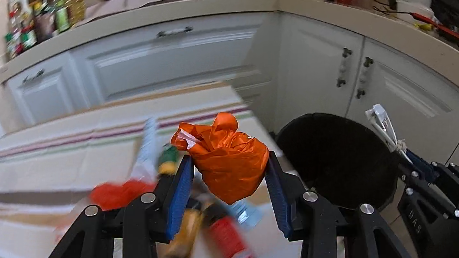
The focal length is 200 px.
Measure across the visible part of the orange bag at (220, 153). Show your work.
Actual size: about 3.1 cm
Edge pixels: (202, 173), (240, 132)
Apparent size = sqrt((240 - 202)^2 + (173 - 132)^2) = 56 px
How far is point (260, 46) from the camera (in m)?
0.766
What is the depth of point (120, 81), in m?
0.643
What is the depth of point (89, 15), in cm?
57.8
